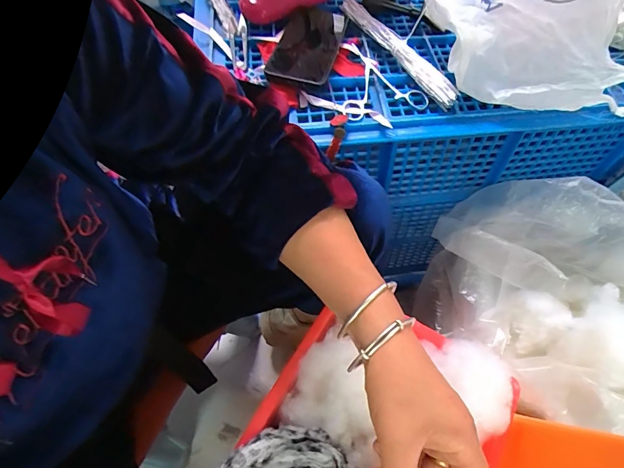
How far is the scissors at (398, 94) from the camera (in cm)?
51.7
